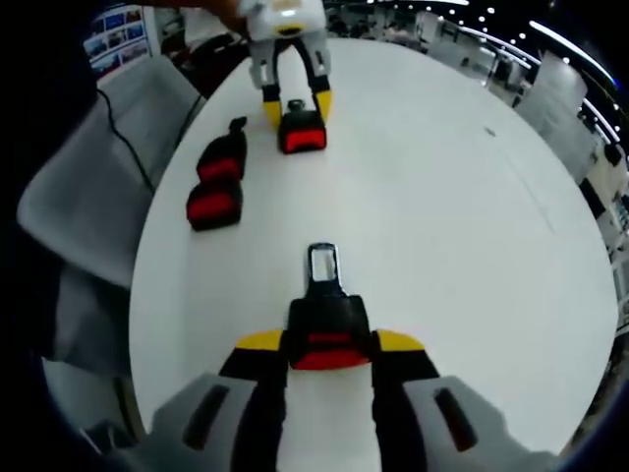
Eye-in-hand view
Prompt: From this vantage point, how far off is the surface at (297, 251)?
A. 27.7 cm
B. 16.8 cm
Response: B

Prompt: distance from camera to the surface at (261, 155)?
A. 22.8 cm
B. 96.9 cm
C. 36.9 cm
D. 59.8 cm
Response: A

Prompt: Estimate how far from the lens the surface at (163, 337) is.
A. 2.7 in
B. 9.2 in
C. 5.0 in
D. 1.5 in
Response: C

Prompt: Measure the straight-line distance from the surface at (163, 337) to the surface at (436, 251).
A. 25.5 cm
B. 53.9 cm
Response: A

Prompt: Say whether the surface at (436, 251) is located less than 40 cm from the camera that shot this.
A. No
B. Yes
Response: B

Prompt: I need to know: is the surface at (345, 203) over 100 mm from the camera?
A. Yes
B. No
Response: A

